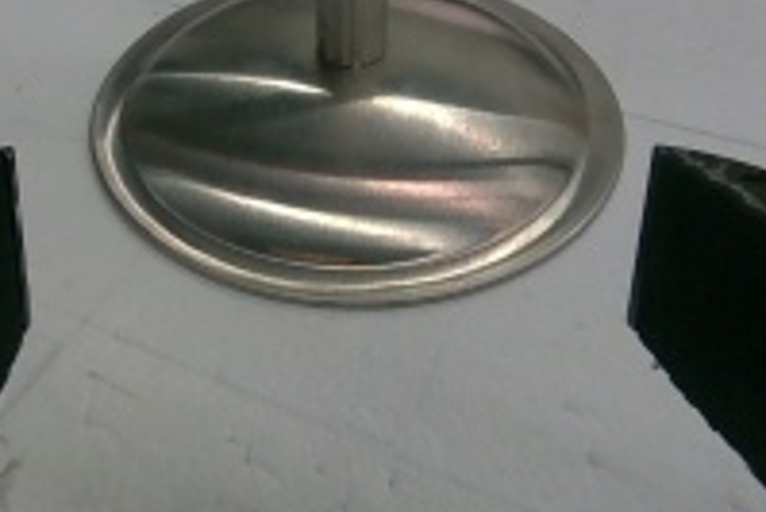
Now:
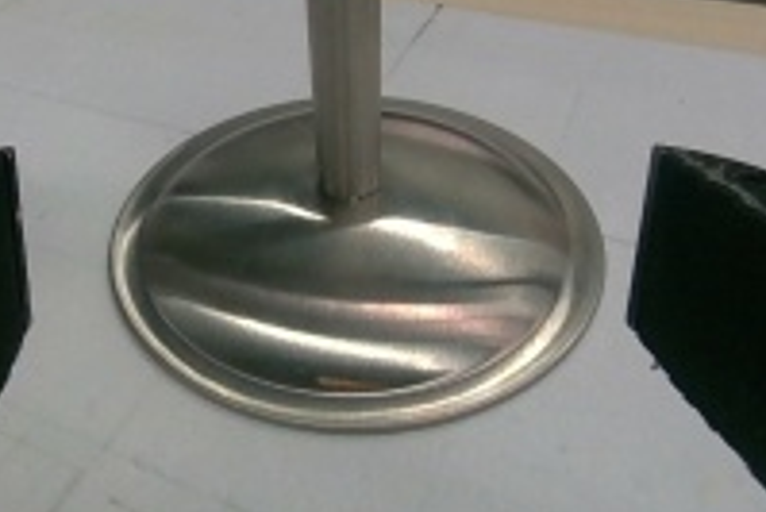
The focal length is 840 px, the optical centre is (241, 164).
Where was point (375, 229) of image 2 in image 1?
[376, 105]
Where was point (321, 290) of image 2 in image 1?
[318, 166]
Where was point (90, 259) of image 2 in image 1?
[70, 132]
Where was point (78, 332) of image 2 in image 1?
[58, 206]
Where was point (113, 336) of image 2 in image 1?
[95, 210]
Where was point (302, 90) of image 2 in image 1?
out of view
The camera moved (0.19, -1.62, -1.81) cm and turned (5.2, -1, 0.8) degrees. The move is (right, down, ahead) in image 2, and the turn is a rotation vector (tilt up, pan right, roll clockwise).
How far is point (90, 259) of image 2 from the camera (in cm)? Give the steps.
Same point in image 1: (70, 132)
Lens distortion: small
Without the rotation = (70, 132) rotated by (-5.2, 1, -0.8) degrees = (85, 211)
Disparity in y = 211 - 259 = -48 px
Pixels from centre = 211 - 164 = 47 px
Depth = (focal length × move down - pixels from centre × move ahead) / disparity = (840 × (-1.62) - 47 × (-1.81)) / (-48) = (-1360.8 - (-85.07)) / (-48) = -1275.73 / (-48) = 26.6 cm
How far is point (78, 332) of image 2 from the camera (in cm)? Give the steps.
Same point in image 1: (58, 206)
Lens distortion: small
Without the rotation = (58, 206) rotated by (-5.2, 1, -0.8) degrees = (73, 285)
Disparity in y = 285 - 332 = -47 px
Pixels from centre = 285 - 164 = 121 px
Depth = (focal length × move down - pixels from centre × move ahead) / disparity = (840 × (-1.62) - 121 × (-1.81)) / (-47) = (-1360.8 - (-219.01)) / (-47) = -1141.79 / (-47) = 24.3 cm
